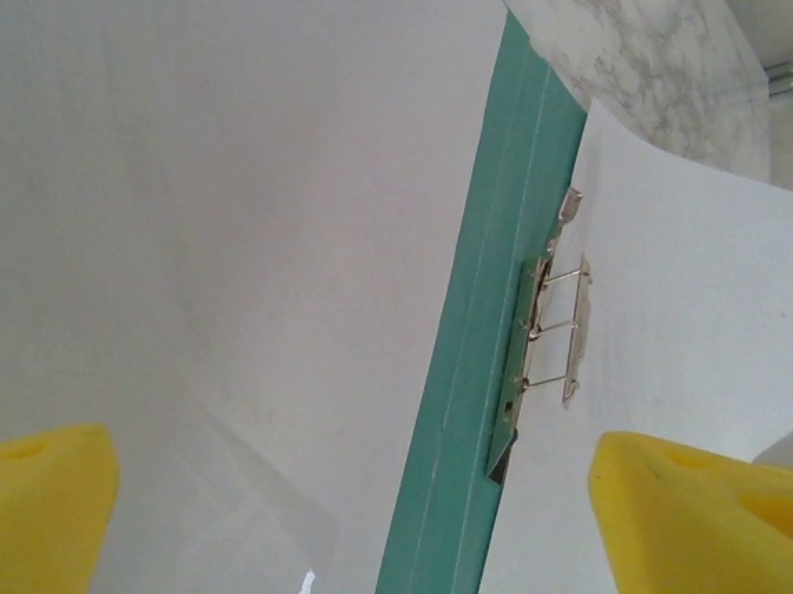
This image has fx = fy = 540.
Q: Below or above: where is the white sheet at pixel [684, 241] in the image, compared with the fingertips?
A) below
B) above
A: B) above
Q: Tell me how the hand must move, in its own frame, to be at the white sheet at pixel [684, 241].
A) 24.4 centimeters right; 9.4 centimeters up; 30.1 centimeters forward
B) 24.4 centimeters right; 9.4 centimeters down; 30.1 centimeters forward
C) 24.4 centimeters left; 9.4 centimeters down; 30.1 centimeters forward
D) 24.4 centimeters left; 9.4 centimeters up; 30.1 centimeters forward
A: B) 24.4 centimeters right; 9.4 centimeters down; 30.1 centimeters forward
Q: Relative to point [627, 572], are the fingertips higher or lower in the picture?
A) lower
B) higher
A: B) higher
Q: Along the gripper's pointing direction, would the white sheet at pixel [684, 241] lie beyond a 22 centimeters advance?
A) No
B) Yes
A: B) Yes
